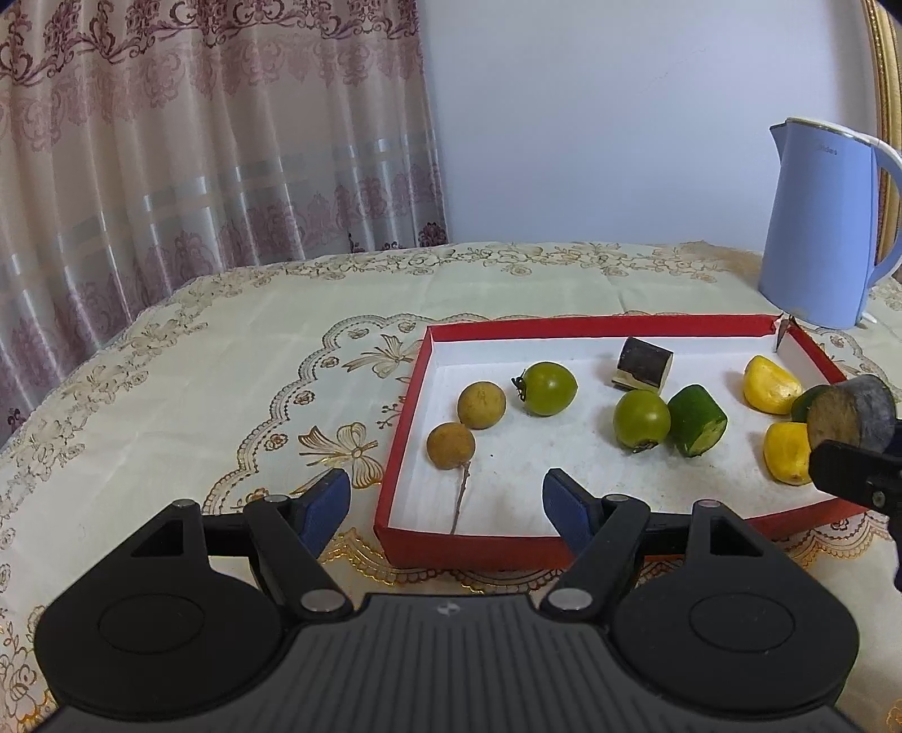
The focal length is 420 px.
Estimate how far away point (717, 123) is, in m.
0.799
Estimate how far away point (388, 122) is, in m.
1.073
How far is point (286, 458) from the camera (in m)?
0.264
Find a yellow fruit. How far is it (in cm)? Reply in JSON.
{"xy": [772, 390], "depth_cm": 23.3}
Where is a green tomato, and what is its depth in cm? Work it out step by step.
Pixel: (546, 388)
Edge pixels: (522, 401), (572, 375)
Size in the image = √((572 - 522)² + (401 - 375)²) = 56 px
Physical size ≈ 3.6 cm
Depth = focal length · physical size / size in the image = 420 · 3.6 / 56 = 27.0 cm
